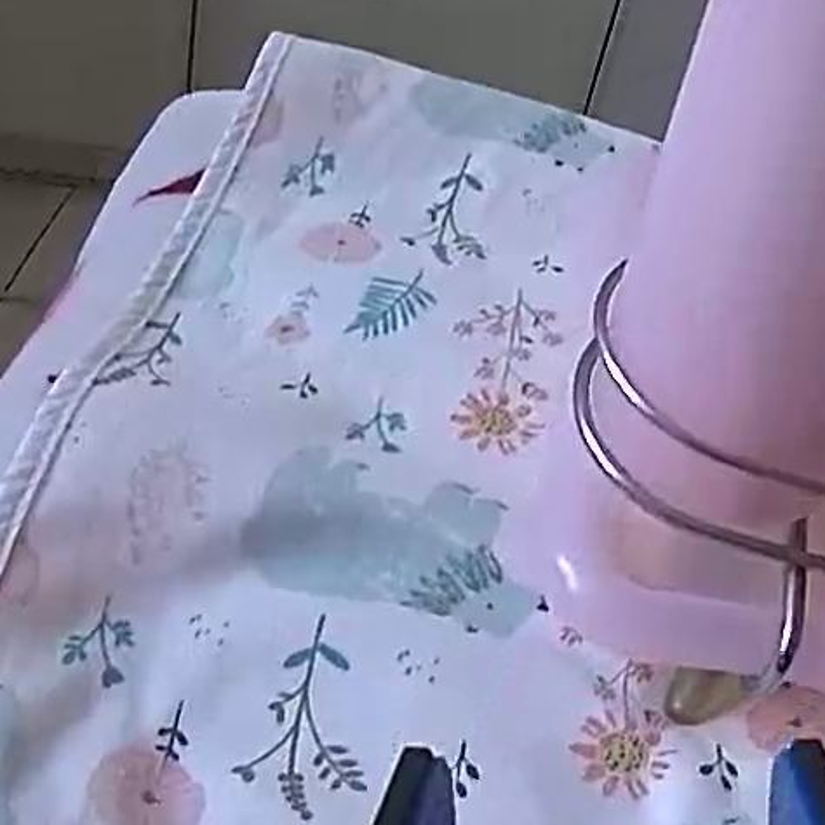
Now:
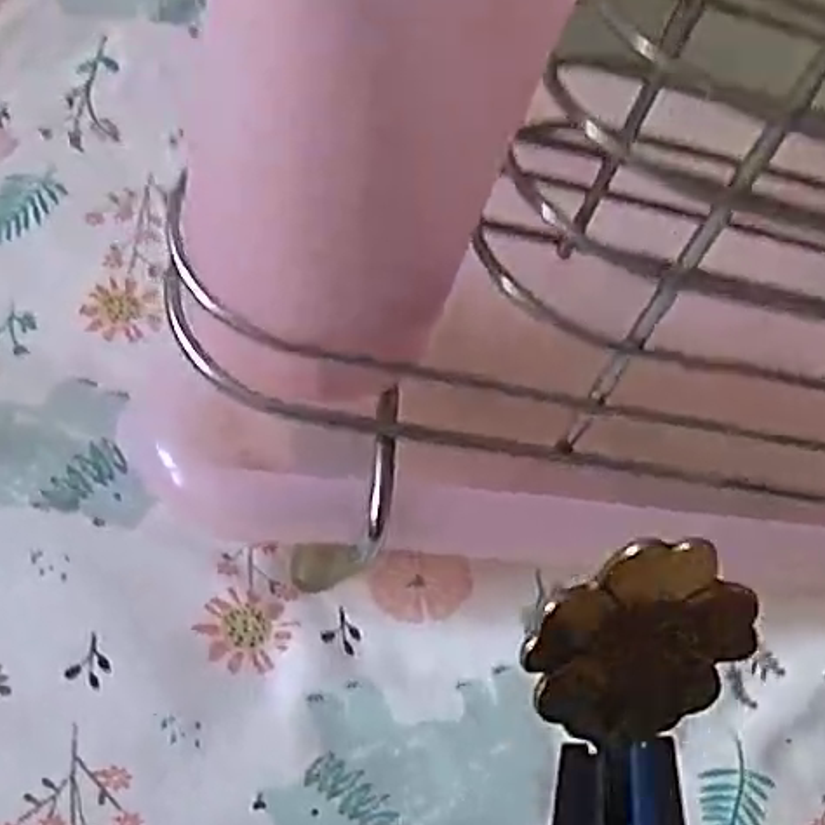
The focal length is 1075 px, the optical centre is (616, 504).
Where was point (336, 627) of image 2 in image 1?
[714, 761]
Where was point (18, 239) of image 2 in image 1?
[385, 338]
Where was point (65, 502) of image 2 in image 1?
[436, 604]
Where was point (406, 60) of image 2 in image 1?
out of view
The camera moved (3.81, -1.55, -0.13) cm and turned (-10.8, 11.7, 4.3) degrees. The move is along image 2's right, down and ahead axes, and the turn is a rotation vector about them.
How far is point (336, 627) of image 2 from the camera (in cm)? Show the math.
Same point in image 1: (714, 761)
Lens distortion: too large to triangulate
Depth by eye ≈ 23.0 cm
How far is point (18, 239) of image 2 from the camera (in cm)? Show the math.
Same point in image 1: (385, 338)
Lens distortion: too large to triangulate
Depth by eye ≈ 24.0 cm
